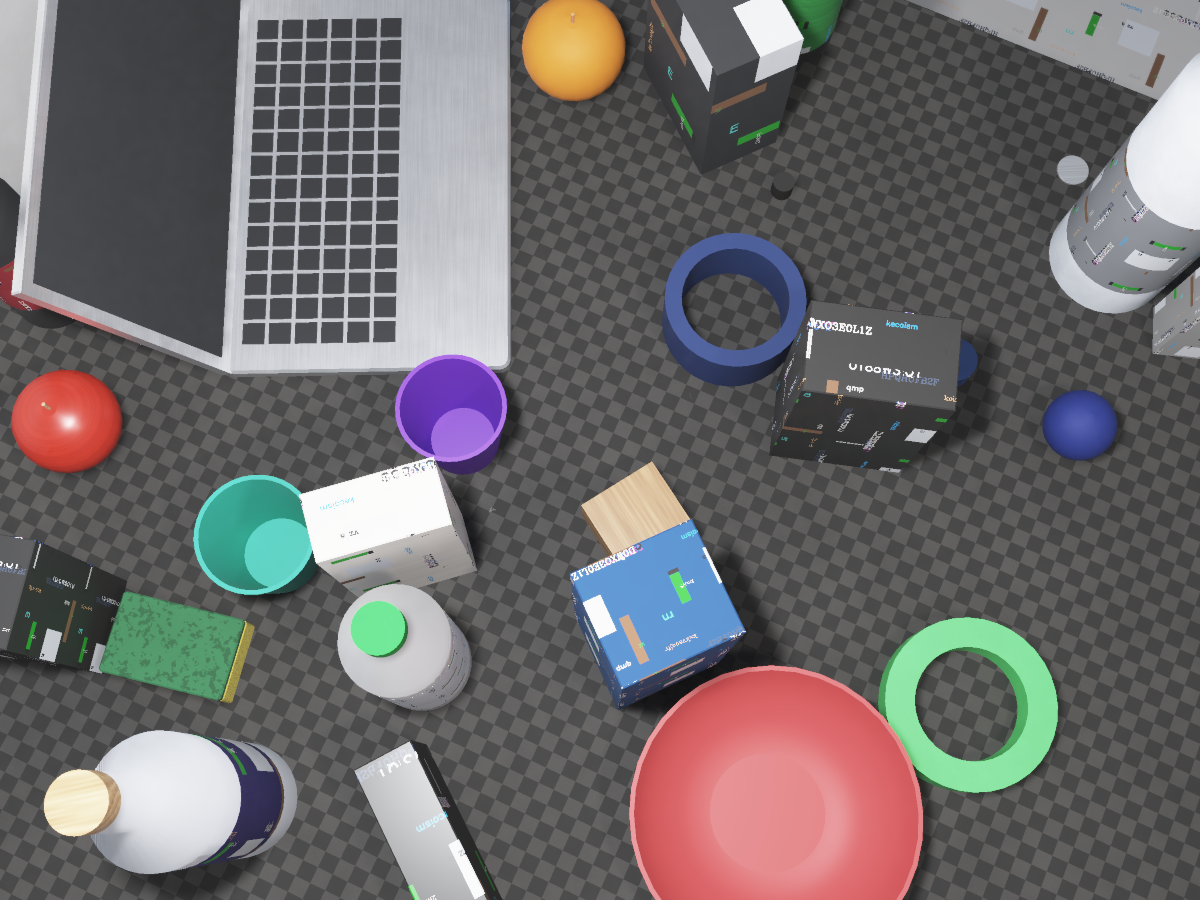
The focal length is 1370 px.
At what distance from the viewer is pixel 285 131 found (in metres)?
1.03

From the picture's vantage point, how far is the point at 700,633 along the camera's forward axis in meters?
0.76

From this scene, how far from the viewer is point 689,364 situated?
98.4 centimetres

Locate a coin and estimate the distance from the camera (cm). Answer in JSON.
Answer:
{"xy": [1072, 170], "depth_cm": 103.8}

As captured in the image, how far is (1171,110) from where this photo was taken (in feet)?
2.64

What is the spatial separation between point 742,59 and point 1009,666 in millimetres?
444

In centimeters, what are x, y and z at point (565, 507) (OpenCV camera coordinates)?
(-2.5, 4.1, 97.7)

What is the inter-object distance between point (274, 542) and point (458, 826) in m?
0.24

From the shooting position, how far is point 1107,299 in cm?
98.9

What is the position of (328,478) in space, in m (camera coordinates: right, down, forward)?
(-0.195, 0.020, 0.982)

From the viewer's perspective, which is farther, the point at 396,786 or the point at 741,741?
the point at 741,741

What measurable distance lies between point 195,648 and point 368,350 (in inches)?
9.51

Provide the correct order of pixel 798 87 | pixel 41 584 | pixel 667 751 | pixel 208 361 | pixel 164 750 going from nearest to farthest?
pixel 164 750 → pixel 41 584 → pixel 667 751 → pixel 208 361 → pixel 798 87

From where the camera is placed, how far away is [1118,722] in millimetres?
940

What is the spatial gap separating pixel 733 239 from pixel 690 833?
412mm

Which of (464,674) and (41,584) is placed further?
(464,674)

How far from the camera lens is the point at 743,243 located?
0.97 metres

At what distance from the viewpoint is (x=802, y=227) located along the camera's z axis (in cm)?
102.9
